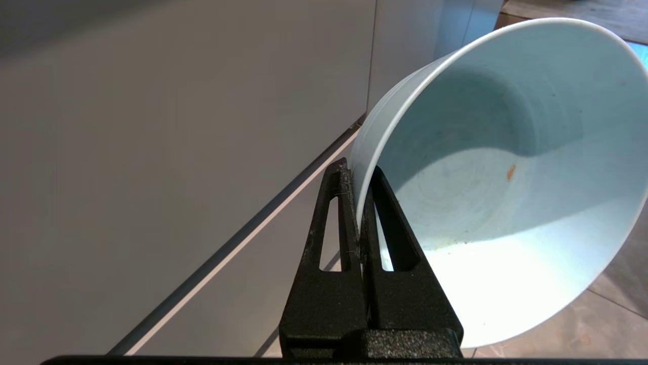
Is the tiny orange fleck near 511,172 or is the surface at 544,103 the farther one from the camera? That's the tiny orange fleck near 511,172.
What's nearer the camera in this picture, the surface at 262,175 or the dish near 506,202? The dish near 506,202 is closest.
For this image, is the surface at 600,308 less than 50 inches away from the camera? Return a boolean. True
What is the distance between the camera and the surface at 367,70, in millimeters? It's 492 millimeters away.
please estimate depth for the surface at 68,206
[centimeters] The camera is 22.6 centimeters from the surface at 68,206.
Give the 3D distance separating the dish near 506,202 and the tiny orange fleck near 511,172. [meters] Roughly 0.021 meters.
